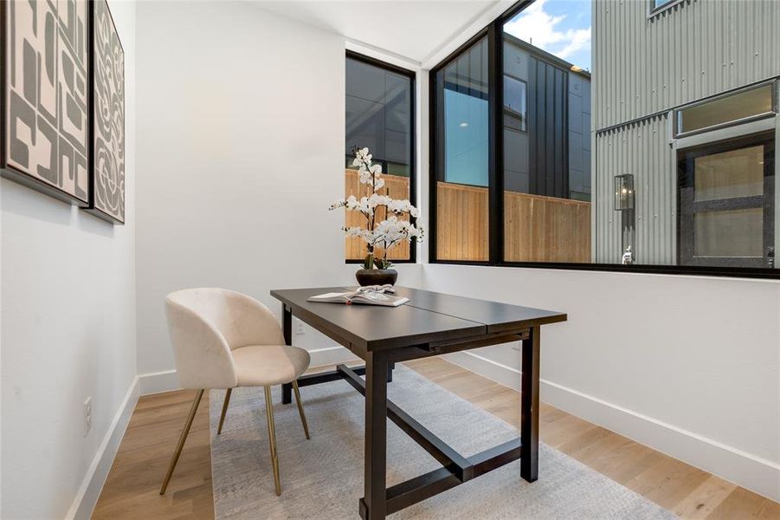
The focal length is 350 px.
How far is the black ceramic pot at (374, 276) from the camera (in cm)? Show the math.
Edge pixels: (355, 277), (397, 276)
Real size ≈ 27.1 cm
Size in pixels = √((397 − 355)² + (277 − 276)²) = 42 px
Depth = focal length × real size ÷ size in pixels = 350 × 27.1 ÷ 42 = 225.8 cm
